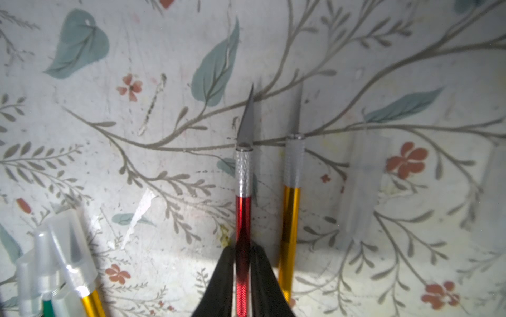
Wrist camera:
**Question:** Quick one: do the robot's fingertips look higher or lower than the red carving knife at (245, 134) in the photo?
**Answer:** The robot's fingertips are lower in the photo.

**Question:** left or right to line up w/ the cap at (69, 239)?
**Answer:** It's left for the cap at (69, 239).

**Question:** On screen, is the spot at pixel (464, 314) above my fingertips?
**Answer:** No.

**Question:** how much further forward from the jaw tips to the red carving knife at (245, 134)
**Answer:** Approx. 12mm.

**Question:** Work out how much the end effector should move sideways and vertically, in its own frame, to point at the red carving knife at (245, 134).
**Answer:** Move the gripper 1mm to the left and 60mm up.

